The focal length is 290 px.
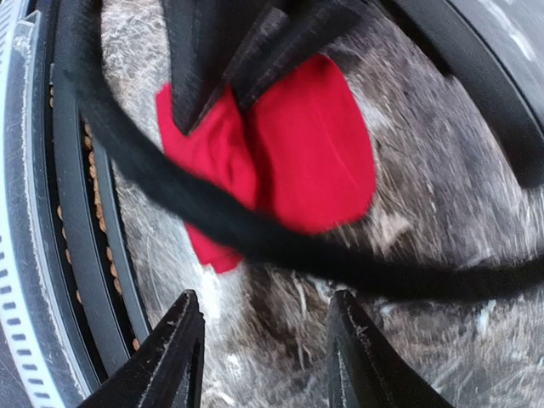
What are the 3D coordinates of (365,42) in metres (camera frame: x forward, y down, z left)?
(0.131, -0.086, -0.054)

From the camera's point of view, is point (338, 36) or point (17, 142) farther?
point (17, 142)

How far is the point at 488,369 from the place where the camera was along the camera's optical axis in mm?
115

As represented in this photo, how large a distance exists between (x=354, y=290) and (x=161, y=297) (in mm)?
91

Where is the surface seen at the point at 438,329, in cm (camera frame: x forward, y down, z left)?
(12.0, 6.3, -8.8)

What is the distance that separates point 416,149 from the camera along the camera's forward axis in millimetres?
127

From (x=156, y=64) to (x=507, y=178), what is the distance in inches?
8.01

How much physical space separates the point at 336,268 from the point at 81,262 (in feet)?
0.431

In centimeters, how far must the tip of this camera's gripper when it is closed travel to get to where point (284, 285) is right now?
4.8

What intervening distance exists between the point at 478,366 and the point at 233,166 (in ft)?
0.558

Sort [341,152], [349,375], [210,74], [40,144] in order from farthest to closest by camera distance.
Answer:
[40,144], [341,152], [210,74], [349,375]

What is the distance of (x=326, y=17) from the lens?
77 millimetres

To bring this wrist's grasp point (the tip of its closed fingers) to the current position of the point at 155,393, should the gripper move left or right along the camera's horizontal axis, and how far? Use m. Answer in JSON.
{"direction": "left", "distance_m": 0.021}

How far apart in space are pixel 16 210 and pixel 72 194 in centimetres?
4.9

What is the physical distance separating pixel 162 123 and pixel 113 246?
2.62 inches

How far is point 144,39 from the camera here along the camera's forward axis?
141mm

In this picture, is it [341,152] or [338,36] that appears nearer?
[338,36]

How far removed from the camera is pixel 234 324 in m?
0.128

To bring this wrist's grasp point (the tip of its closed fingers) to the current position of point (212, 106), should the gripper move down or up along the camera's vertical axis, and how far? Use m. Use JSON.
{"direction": "up", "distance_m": 0.066}

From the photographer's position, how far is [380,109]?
129mm

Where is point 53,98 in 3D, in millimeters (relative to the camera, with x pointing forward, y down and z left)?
(143, -68, 134)

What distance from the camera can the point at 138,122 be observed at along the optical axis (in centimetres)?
13.7

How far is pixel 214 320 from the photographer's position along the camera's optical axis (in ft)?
0.421

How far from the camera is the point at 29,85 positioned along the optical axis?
0.469 feet

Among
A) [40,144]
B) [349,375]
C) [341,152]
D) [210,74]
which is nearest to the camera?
[349,375]

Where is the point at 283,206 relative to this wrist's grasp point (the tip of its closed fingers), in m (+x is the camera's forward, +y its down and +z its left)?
(0.042, -0.029, -0.007)

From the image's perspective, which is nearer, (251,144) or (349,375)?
(349,375)
